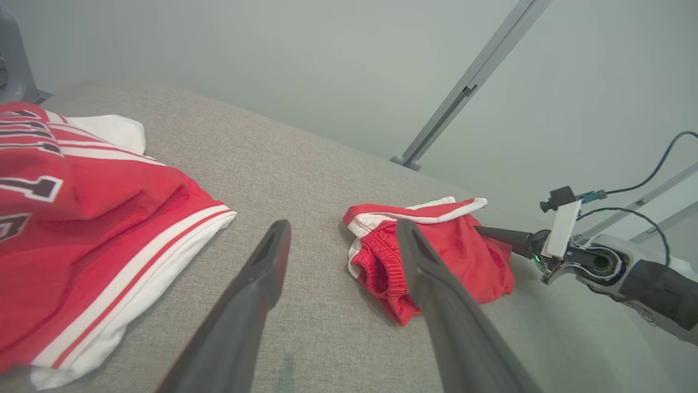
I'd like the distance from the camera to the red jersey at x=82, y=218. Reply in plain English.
Looks like 5.4 inches.
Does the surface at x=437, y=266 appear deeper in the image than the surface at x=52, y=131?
no
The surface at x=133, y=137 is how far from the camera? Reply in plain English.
Looks like 9.4 inches.
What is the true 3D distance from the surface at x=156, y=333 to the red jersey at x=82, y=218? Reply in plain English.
Roughly 3.4 inches in a straight line.
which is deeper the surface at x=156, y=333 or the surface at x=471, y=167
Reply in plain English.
The surface at x=471, y=167 is farther.
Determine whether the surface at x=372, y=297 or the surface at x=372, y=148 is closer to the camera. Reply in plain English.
The surface at x=372, y=297 sits closer.
